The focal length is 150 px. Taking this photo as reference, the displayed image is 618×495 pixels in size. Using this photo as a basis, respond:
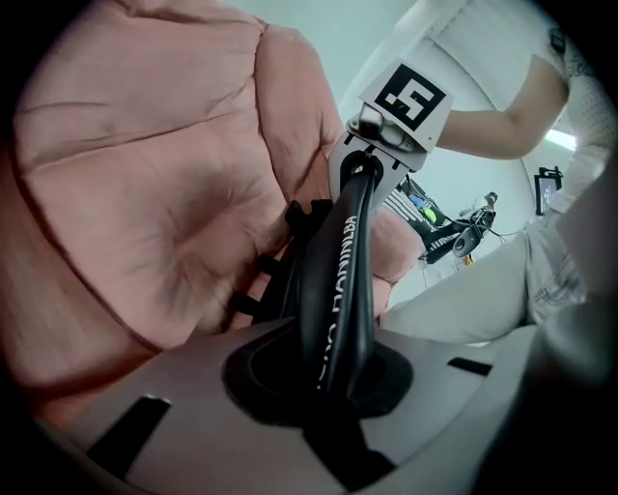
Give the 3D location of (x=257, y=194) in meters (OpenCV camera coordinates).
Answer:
(-0.103, -0.099, 0.262)

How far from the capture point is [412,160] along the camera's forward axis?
5.27 inches

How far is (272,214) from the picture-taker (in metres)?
0.302

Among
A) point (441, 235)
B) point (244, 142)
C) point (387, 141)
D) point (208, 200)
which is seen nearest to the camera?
point (387, 141)

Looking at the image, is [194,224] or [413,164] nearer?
[413,164]

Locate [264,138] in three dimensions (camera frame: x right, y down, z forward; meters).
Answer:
(-0.094, -0.216, 0.246)

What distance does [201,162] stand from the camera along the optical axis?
6.35 inches

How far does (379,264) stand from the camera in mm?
381

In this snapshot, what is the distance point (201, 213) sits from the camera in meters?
0.180

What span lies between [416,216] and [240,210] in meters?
2.616

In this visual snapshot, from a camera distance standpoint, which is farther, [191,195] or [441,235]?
[441,235]

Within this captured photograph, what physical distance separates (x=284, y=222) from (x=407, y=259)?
350 millimetres

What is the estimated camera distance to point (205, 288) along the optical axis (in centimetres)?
18.2

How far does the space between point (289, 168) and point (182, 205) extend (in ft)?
0.715

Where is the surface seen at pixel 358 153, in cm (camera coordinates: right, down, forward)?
(6.0, -11.8, 16.1)

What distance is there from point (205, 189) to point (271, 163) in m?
0.154

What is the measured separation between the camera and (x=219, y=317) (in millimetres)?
194

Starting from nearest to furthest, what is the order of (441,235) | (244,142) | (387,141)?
(387,141), (244,142), (441,235)

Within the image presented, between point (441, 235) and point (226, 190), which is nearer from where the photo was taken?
point (226, 190)

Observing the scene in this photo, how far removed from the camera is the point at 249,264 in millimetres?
272

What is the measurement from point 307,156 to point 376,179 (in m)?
0.189

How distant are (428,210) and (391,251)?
2.742 metres

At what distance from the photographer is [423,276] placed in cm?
167.0
